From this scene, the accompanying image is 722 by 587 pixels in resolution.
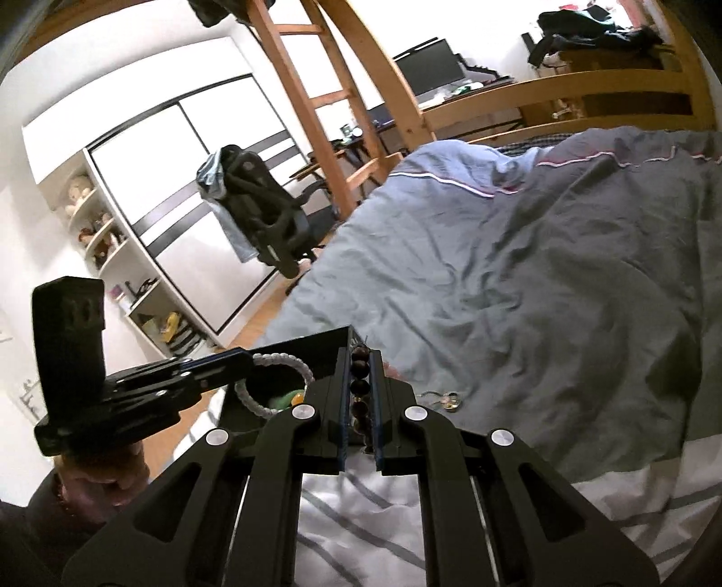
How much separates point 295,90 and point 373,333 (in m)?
0.637

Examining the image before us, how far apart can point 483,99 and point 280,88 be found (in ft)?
7.616

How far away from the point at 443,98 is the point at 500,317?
5.527ft

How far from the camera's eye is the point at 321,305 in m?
0.420

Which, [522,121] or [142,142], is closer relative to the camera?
[522,121]

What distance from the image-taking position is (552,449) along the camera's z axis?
0.494 feet

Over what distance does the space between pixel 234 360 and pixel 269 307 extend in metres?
1.996

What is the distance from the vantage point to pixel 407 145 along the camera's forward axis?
2.786ft

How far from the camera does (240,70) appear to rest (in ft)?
6.305

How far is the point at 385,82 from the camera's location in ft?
2.338

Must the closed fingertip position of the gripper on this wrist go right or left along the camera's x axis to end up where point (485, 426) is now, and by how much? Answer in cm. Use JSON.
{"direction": "right", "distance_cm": 10.6}

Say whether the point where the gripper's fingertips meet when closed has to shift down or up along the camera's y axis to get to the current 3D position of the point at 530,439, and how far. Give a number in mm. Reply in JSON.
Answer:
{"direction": "down", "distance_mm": 78}

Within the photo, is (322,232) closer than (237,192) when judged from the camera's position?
No

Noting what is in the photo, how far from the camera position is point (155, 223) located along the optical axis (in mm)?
1566

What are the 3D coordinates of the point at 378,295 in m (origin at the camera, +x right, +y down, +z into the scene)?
(0.026, 0.004, 0.403)

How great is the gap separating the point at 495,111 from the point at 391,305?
71.1 cm

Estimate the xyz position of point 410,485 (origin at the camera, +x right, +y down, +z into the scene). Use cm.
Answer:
(4.3, 16.8, 19.9)

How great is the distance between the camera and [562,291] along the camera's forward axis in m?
0.238

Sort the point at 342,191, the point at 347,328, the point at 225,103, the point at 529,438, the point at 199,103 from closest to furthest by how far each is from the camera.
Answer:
1. the point at 529,438
2. the point at 347,328
3. the point at 342,191
4. the point at 199,103
5. the point at 225,103

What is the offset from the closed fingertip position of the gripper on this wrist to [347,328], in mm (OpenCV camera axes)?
(-16, 1, 170)

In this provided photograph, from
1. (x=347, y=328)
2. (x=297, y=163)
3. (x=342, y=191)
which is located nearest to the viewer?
(x=347, y=328)

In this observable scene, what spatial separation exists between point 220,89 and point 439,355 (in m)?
2.840

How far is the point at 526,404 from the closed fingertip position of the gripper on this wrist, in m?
0.163

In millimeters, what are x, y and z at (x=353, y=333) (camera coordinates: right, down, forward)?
(-8, 43, 295)

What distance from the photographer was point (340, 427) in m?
0.075

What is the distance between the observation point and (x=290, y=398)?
0.328 meters
